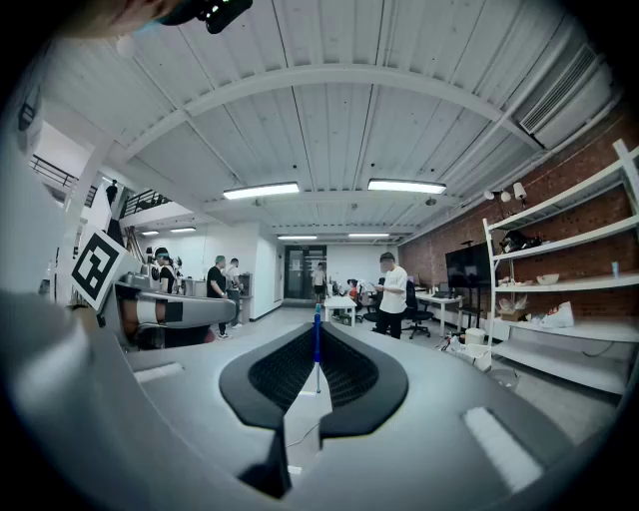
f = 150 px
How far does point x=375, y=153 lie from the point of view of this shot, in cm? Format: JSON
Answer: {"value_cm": 170}
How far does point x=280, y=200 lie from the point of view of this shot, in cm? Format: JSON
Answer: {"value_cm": 269}
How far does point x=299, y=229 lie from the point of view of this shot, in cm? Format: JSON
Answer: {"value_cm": 462}
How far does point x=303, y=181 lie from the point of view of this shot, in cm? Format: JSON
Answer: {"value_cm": 236}
